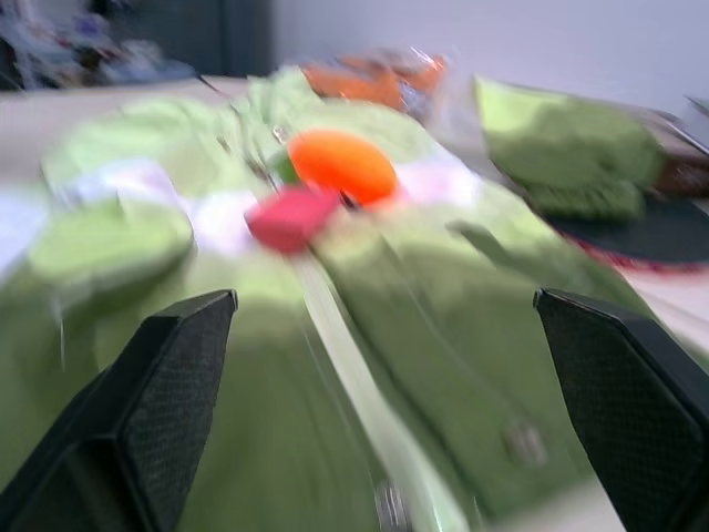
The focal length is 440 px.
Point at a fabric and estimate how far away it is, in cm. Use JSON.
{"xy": [584, 160], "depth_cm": 35.4}
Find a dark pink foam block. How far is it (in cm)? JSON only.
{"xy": [284, 222], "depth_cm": 27.8}
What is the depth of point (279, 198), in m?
0.309
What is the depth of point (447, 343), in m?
0.208
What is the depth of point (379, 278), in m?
0.251
